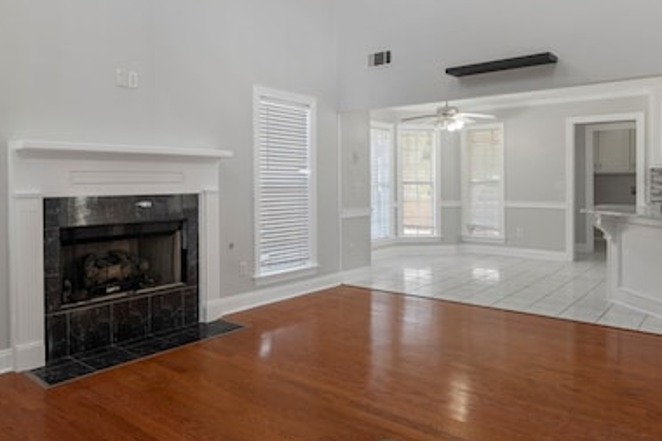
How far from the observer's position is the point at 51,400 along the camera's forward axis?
10.1 ft

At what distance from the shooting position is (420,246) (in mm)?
9557

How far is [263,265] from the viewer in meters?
5.48

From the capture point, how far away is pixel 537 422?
9.49ft

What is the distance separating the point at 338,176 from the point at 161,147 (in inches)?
105

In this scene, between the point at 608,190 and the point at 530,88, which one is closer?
the point at 530,88

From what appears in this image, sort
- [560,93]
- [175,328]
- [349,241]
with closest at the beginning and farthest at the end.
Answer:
[175,328] < [349,241] < [560,93]

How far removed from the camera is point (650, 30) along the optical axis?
4.24 m

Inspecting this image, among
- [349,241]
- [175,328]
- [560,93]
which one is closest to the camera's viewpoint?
[175,328]

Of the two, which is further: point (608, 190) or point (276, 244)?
point (608, 190)

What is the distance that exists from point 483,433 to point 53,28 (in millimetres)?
3928

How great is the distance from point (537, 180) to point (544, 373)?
19.0 feet

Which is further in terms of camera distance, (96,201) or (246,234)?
(246,234)

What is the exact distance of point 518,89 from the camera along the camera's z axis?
496 cm

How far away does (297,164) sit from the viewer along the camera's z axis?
583 centimetres

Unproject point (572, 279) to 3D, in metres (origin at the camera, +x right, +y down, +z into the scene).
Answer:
(3.15, 0.75, 6.87)

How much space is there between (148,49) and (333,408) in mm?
3271

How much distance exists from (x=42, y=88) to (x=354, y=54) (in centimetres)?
364

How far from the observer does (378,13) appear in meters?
5.81

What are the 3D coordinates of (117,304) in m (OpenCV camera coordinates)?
(-1.74, 0.67, 4.10)

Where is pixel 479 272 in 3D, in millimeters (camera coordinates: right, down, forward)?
(2122, 722, 7451)

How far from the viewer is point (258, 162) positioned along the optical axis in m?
5.31

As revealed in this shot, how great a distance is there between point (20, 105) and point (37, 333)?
1.64 meters
